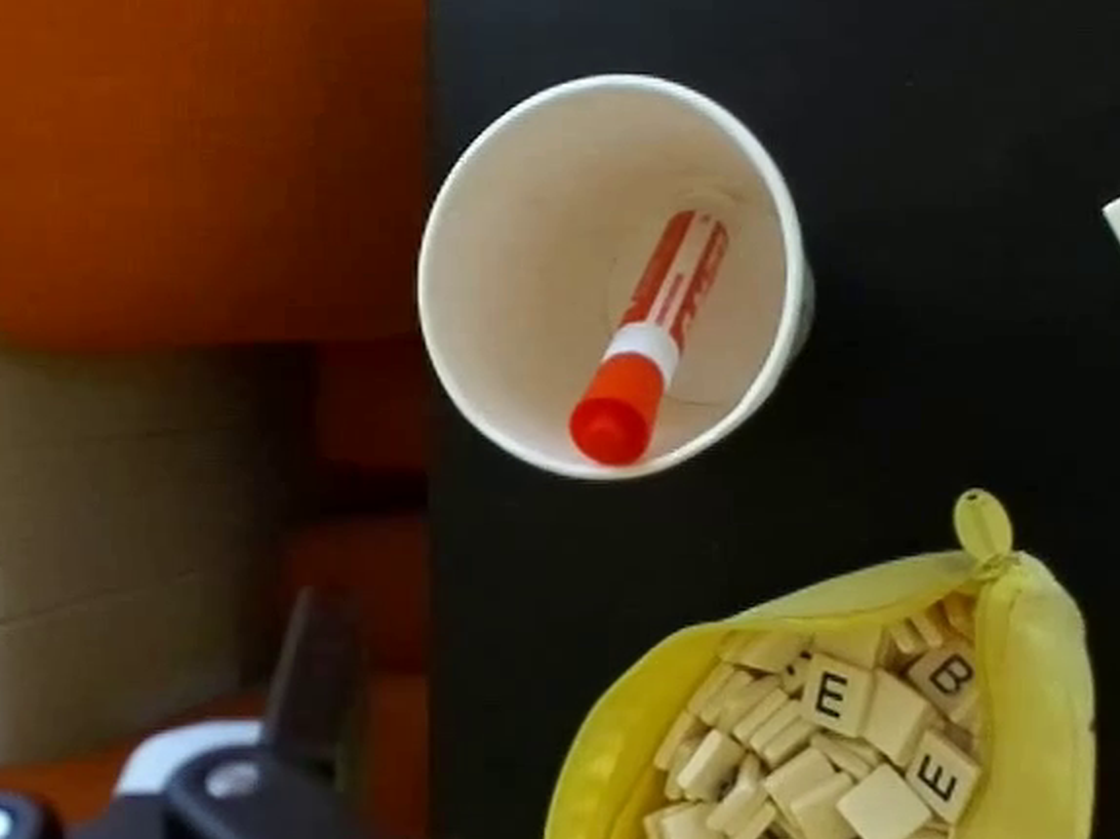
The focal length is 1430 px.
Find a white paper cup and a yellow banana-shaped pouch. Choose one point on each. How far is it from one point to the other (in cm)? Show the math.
White paper cup: at (506, 252), depth ≈ 36.0 cm
Yellow banana-shaped pouch: at (1042, 736), depth ≈ 34.9 cm
Gap across the image ≈ 17.7 cm
Depth gap = 36.0 - 34.9 = 1.1 cm
Distance = sqrt(gap across the image^2 + depth gap^2) = sqrt(17.7^2 + 1.1^2) = 17.7 cm
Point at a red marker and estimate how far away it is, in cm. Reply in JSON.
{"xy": [658, 332], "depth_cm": 33.5}
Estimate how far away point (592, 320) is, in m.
0.400
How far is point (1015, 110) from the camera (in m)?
0.389
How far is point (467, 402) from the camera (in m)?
0.330
